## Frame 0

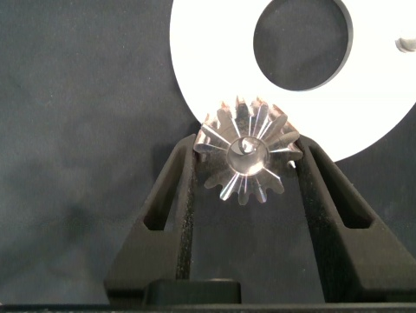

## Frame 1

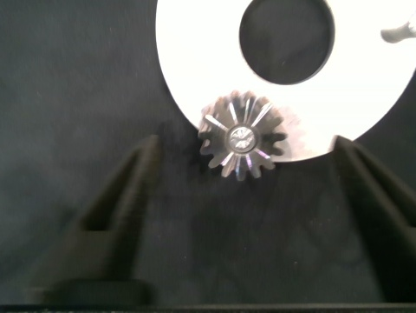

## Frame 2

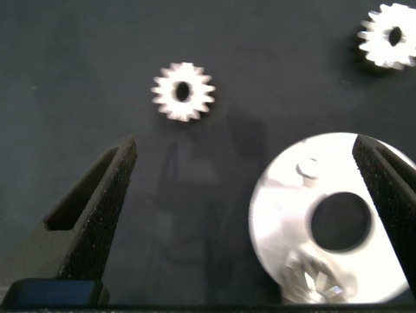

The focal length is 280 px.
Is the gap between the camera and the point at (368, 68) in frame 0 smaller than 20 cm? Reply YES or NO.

YES

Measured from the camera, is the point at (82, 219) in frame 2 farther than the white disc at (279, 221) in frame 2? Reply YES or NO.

NO

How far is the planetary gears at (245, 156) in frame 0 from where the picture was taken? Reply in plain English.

Around 11 cm.

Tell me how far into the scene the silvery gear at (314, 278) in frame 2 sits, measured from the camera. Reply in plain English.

Somewhere near 20 cm.

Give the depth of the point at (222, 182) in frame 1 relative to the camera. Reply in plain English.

About 18 cm from the camera.

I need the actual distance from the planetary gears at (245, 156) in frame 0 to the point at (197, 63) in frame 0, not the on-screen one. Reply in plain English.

About 7 cm apart.

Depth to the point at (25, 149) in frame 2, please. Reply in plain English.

Depth: 25 cm.

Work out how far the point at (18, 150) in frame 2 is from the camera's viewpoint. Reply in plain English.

The point at (18, 150) in frame 2 sits about 25 cm away.

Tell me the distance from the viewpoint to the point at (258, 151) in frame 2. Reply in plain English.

I'd estimate 22 cm.

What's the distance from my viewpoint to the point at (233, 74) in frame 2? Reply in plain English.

I'd say 22 cm.

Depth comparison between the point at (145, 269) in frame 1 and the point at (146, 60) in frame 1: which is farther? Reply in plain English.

The farther one is the point at (145, 269) in frame 1.

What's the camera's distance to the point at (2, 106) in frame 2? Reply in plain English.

It's 25 cm away.

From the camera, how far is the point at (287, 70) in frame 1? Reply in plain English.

I'd estimate 15 cm.

